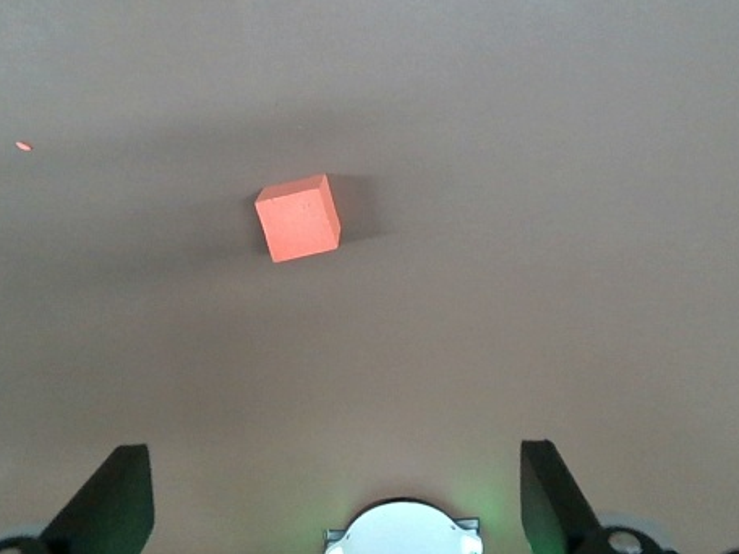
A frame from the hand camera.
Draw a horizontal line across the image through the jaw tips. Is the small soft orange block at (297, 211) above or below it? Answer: Above.
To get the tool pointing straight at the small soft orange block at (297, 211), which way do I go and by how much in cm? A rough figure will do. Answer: 6 cm left, 2 cm up.
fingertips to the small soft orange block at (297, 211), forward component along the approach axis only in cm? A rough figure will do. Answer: 41 cm.
